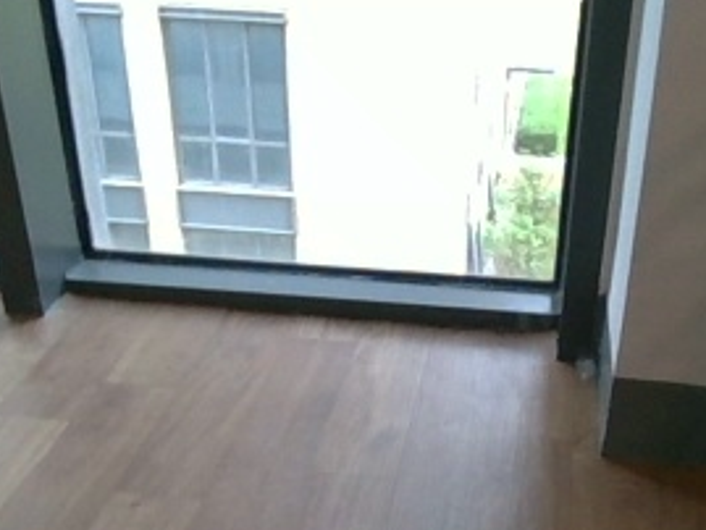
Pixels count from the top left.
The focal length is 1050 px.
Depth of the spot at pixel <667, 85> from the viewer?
929 millimetres.
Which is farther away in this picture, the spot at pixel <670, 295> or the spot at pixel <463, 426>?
The spot at pixel <463, 426>.
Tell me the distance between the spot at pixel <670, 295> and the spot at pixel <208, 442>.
521 millimetres.
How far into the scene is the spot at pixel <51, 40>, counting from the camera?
1517 millimetres.
